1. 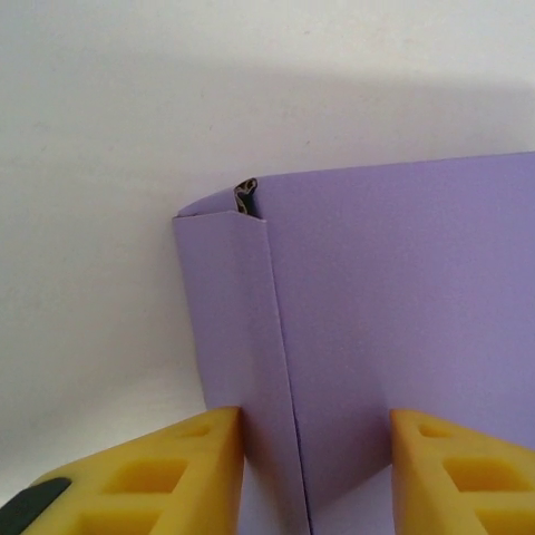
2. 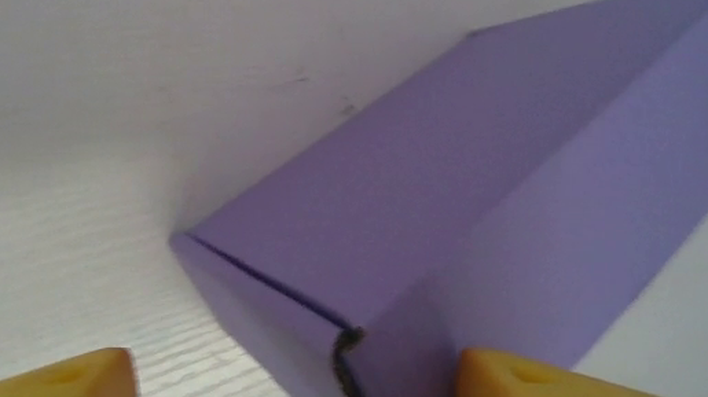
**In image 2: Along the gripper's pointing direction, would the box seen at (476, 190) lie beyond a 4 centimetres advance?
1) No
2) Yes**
1)

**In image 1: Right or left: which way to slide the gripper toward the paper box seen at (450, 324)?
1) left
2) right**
2)

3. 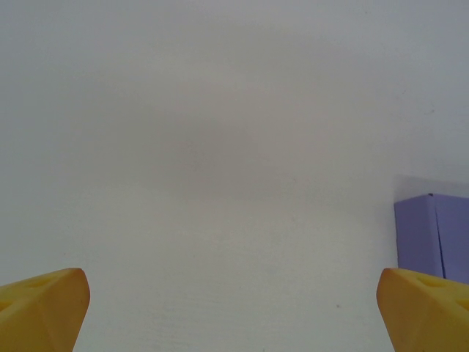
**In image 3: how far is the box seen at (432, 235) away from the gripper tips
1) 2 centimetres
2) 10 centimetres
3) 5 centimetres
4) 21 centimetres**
4)

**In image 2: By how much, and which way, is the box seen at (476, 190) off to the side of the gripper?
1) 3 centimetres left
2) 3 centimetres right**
2)

